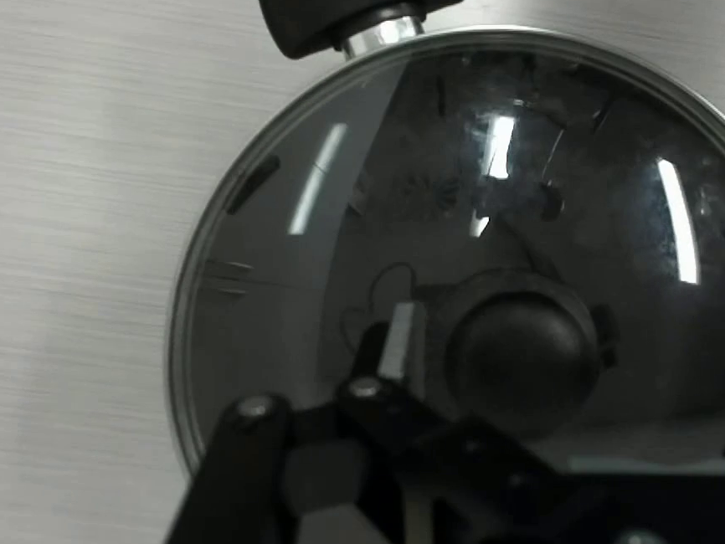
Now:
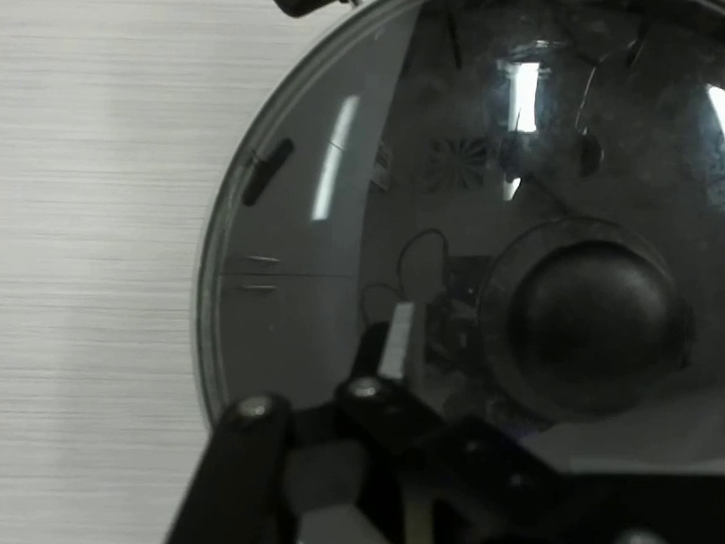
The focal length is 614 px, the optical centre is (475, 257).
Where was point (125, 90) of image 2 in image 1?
[126, 95]
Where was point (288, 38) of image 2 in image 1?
[285, 66]
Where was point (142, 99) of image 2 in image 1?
[141, 105]
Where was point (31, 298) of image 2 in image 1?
[11, 279]
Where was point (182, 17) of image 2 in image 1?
[188, 34]
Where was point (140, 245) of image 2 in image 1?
[122, 241]
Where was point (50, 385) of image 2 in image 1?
[20, 364]
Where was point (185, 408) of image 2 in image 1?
[147, 399]
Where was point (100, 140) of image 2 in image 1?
[97, 138]
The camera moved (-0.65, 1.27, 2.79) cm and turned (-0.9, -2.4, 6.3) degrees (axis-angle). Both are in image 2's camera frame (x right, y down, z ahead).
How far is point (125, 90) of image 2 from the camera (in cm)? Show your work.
Match in image 1: (126, 95)
Lens distortion: small
Corrected for the turn = (126, 95) rotated by (0.9, 2.4, -6.3) degrees = (142, 126)
Parallax in y = 126 − 90 = 36 px
Pixels from centre = 126 − 257 = -131 px
Depth = (focal length × move down − pixels from centre × move ahead) / parallax = (614 × 1.27 − (-131) × 2.79) / 36 = (779.78 − (-365.49)) / 36 = 1145.27 / 36 = 31.8 cm
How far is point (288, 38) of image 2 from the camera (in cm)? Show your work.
Match in image 1: (285, 66)
Lens distortion: small
Corrected for the turn = (285, 66) rotated by (0.9, 2.4, -6.3) degrees = (292, 78)
Parallax in y = 78 − 38 = 40 px
Pixels from centre = 78 − 257 = -179 px
Depth = (focal length × move down − pixels from centre × move ahead) / parallax = (614 × 1.27 − (-179) × 2.79) / 40 = (779.78 − (-499.41)) / 40 = 1279.19 / 40 = 32.0 cm
